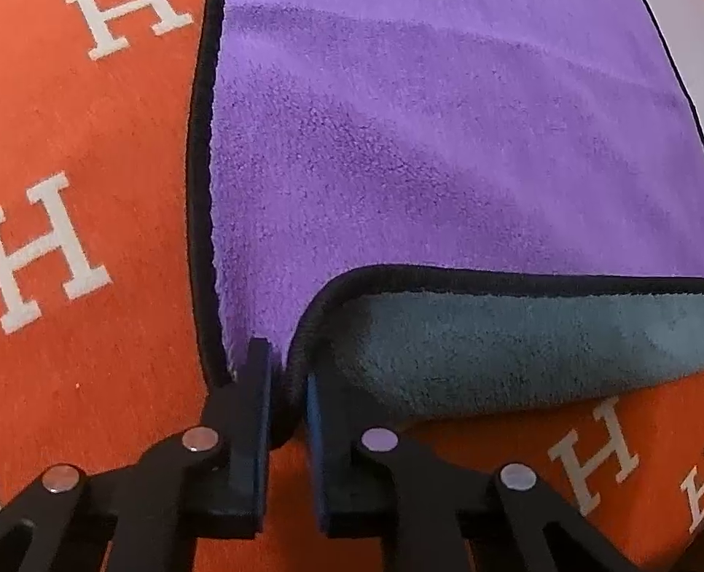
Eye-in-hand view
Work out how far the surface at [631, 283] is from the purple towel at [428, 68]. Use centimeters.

It's about 12.3 centimeters.

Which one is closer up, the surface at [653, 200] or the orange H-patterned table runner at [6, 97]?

That's the orange H-patterned table runner at [6, 97].

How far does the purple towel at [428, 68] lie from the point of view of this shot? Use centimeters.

Looks like 16.4 centimeters.

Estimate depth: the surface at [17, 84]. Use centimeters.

Around 12.9 centimeters.

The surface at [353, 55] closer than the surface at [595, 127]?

Yes

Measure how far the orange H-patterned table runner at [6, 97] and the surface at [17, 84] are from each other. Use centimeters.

Approximately 0.7 centimeters.

